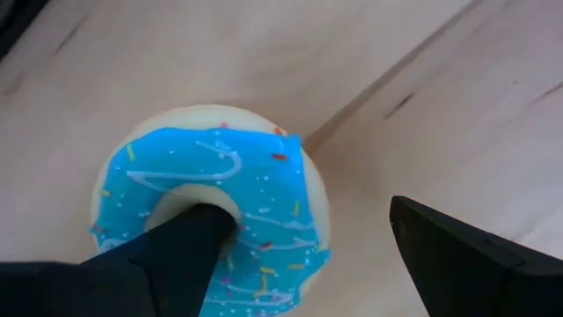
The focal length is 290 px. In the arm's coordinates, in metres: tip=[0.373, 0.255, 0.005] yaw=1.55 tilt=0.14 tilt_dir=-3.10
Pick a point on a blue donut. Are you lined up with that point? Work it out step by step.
Blue donut: pixel (247, 162)
Going straight down, the gripper lands at: (310, 210)
Error right in the image: about -0.021 m
Error up in the image: about 0.025 m
Image right, in the arm's axes = (cos(yaw), sin(yaw)) = (cos(1.55), sin(1.55)) = (0.021, 1.000)
Image up, in the arm's axes = (-sin(yaw), cos(yaw)) = (-1.000, 0.021)
Move = error right * image right + error up * image up = -0.021 * (0.021, 1.000) + 0.025 * (-1.000, 0.021) = (-0.025, -0.020) m
Goal = tip + move = (0.373, 0.255) + (-0.025, -0.020) = (0.348, 0.235) m
Length of the move = sqrt((-0.025)^2 + (-0.020)^2) = 0.032 m
Lined up (within 0.02 m)? 0.032 >= 0.02, so no
